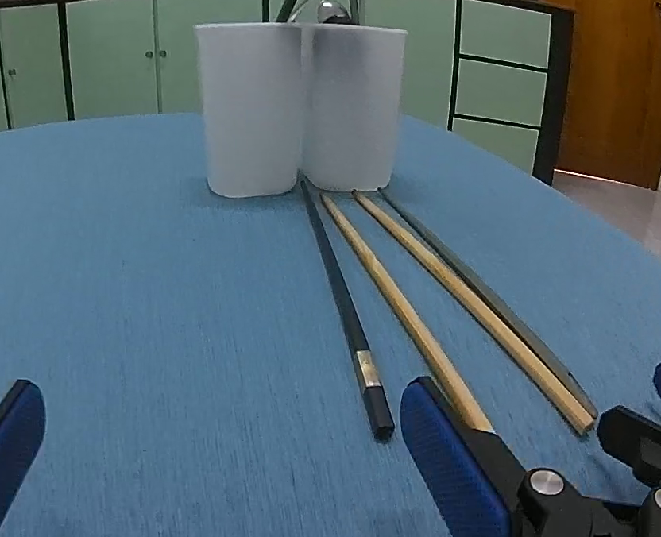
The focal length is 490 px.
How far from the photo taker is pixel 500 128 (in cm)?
177.3

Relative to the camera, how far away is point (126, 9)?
1.68 metres

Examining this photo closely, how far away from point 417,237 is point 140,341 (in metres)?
0.18

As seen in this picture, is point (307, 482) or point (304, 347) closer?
point (307, 482)

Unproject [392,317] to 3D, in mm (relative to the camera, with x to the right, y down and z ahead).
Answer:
(29, 22, 224)

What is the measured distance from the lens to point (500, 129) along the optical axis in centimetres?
177.3

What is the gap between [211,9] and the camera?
5.456 ft

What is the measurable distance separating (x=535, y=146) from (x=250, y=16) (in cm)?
121.7

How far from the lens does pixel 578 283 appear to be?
26.9 cm

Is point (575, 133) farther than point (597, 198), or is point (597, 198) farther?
point (575, 133)

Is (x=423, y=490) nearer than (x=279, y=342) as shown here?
Yes

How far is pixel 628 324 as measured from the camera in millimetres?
235

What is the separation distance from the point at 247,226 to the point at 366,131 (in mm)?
115

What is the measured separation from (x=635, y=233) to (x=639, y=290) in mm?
1828

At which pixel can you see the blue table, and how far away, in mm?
[141,341], 191 mm

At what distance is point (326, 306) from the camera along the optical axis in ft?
0.75

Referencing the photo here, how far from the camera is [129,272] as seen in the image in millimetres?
236

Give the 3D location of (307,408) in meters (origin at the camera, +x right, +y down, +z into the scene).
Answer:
(-0.007, 0.050, 0.170)
